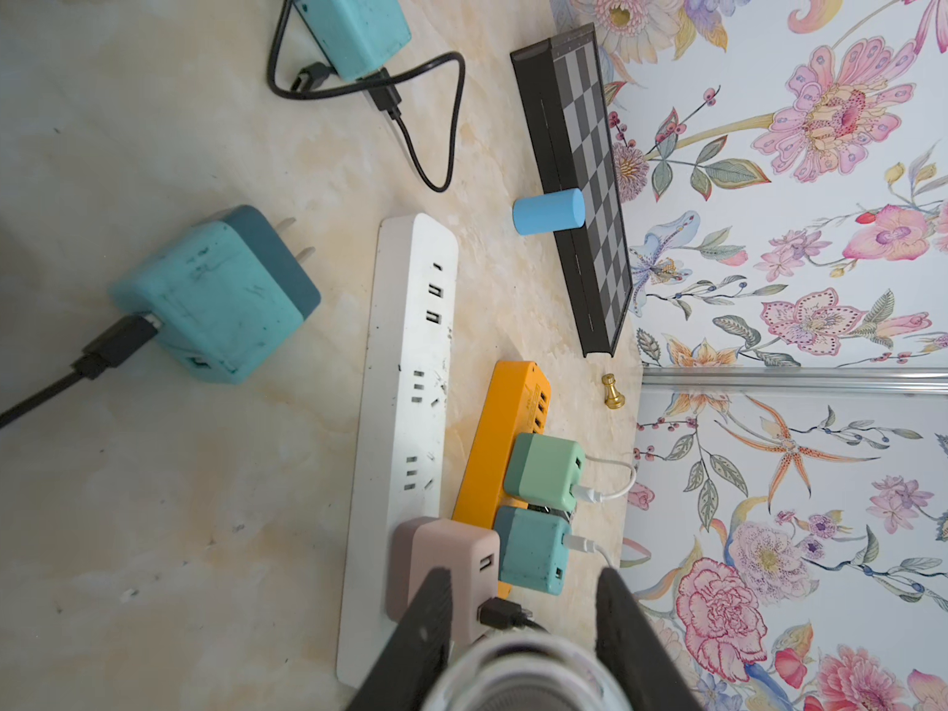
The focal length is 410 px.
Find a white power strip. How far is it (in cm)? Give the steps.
Location: (410, 326)
Edges: (357, 447), (443, 455)
Span in pixels = √((443 - 357)² + (455 - 447)²) = 86 px
Real span ≈ 4.5 cm
Distance from the camera = focal length × real span / span in pixels = 410 × 4.5 / 86 = 21.5 cm
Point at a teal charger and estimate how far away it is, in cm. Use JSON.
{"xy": [230, 295], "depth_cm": 13.4}
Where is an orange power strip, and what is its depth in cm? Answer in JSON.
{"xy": [516, 405], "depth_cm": 30.7}
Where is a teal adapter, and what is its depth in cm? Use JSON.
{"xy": [533, 553], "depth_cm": 24.8}
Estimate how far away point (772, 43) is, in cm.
44.5
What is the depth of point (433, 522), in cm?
19.8
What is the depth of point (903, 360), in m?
0.740
